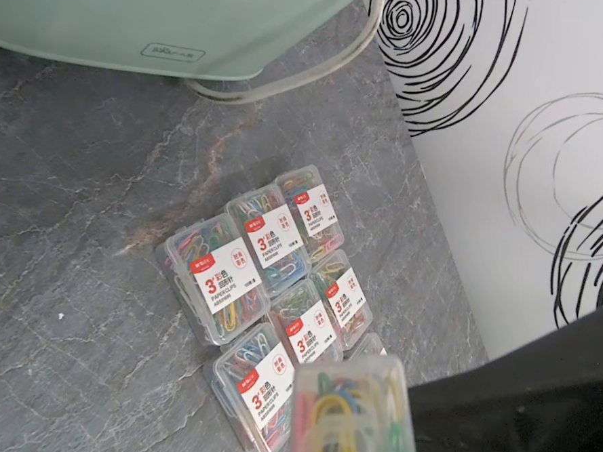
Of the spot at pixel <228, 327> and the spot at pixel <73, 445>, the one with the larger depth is the spot at pixel <228, 327>.
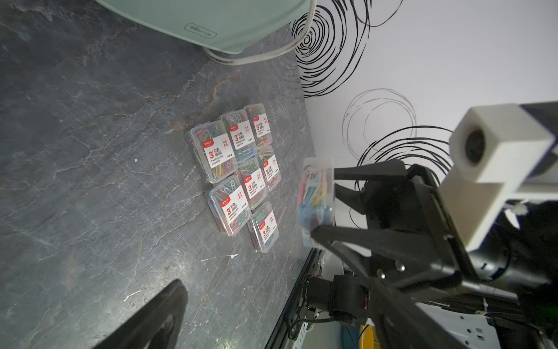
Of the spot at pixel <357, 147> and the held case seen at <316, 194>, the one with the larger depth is the spot at pixel <357, 147>.
